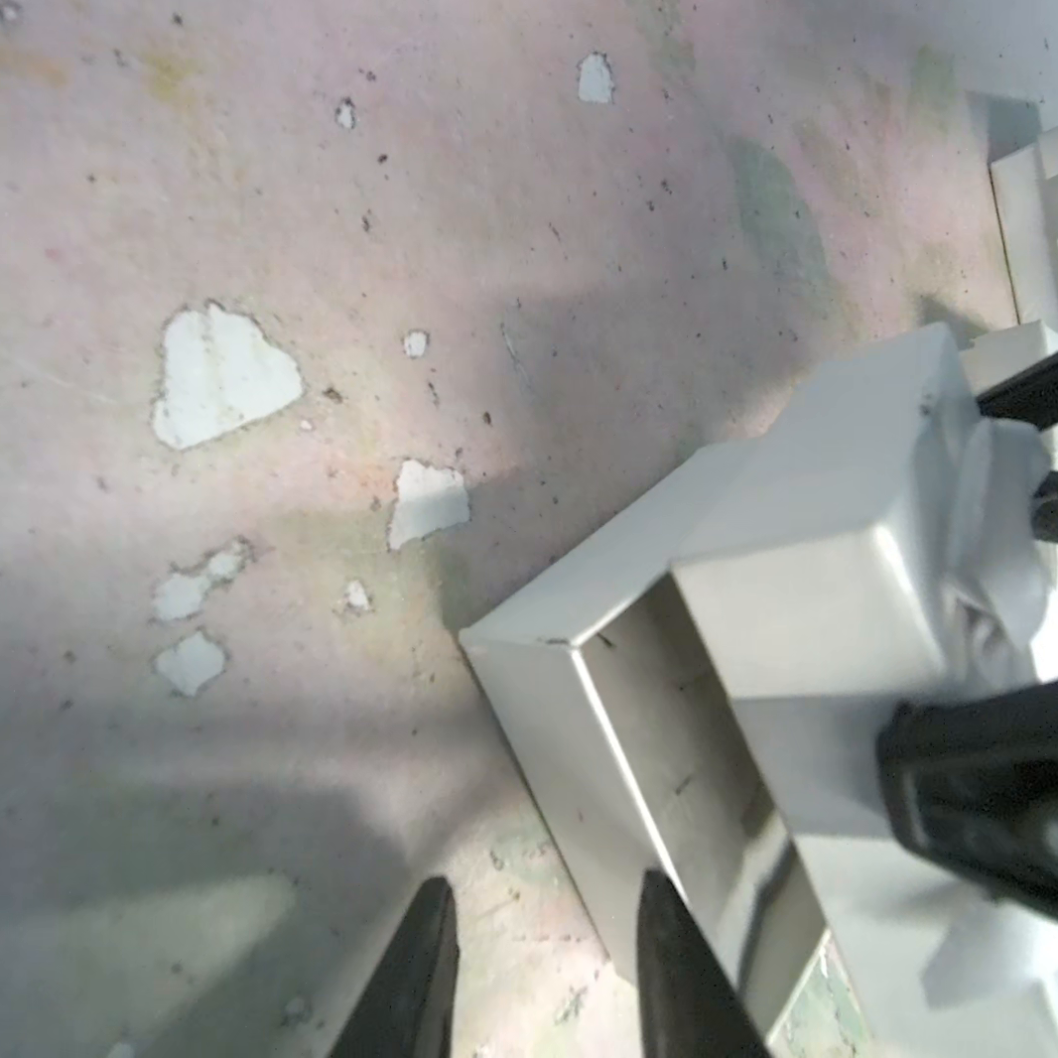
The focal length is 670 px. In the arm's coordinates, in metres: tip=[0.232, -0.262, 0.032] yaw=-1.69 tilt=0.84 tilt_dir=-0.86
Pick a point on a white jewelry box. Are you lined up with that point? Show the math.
White jewelry box: at (544, 692)
Going straight down, the gripper lands at: (480, 846)
Gap right in the image ≈ -0.001 m
Gap up in the image ≈ 0.024 m
Image right, in the arm's axes = (cos(yaw), sin(yaw)) = (cos(-1.69), sin(-1.69)) = (-0.119, -0.993)
Image up, in the arm's axes = (-sin(yaw), cos(yaw)) = (0.993, -0.119)
Move = gap right × image right + gap up × image up = -0.001 × (-0.119, -0.993) + 0.024 × (0.993, -0.119) = (0.024, -0.002) m
Target = tip + move = (0.232, -0.262) + (0.024, -0.002) = (0.256, -0.264) m
Length of the move = √(0.024² + (-0.002)²) = 0.024 m
Lined up (within 0.02 m)? 0.024 ≥ 0.02, so no
